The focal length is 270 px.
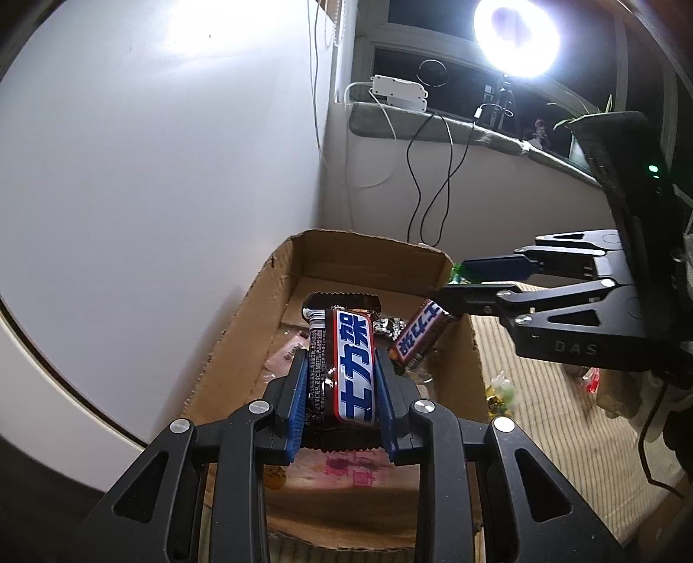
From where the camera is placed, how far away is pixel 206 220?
0.593ft

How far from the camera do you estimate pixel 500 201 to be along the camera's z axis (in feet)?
1.831

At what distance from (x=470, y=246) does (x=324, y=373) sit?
0.663 m

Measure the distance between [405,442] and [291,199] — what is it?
38.6cm

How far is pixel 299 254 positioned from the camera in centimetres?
28.8

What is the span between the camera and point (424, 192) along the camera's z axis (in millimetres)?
591

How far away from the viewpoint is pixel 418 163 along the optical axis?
1.802ft

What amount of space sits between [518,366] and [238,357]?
0.895 feet

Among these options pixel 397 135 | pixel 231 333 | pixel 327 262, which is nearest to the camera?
pixel 231 333

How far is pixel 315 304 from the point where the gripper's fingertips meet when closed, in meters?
0.031

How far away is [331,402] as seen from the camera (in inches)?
3.81

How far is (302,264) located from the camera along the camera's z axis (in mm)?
302

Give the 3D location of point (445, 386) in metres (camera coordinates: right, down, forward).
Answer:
(0.087, 0.083, 0.199)

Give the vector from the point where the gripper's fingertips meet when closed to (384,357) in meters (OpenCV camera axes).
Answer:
(0.019, -0.005, -0.020)

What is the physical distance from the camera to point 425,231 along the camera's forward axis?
0.653 metres

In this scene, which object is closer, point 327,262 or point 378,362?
point 378,362

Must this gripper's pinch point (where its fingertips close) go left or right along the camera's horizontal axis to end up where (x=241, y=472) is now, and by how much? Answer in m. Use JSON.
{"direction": "left", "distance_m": 0.025}

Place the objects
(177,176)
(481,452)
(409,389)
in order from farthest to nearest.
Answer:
(177,176) → (409,389) → (481,452)

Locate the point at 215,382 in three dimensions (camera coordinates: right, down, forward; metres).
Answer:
(-0.081, 0.061, 0.150)

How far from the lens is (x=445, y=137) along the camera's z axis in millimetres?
494

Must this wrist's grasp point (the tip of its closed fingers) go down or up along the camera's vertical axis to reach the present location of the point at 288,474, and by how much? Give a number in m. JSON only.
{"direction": "down", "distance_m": 0.070}

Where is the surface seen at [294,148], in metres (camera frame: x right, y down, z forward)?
(-0.070, -0.206, 0.355)

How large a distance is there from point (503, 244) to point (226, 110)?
70.8 cm

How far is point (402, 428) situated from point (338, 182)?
2.022ft

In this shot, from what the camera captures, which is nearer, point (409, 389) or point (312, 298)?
point (409, 389)

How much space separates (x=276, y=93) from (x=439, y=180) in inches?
17.57

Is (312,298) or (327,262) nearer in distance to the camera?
(312,298)
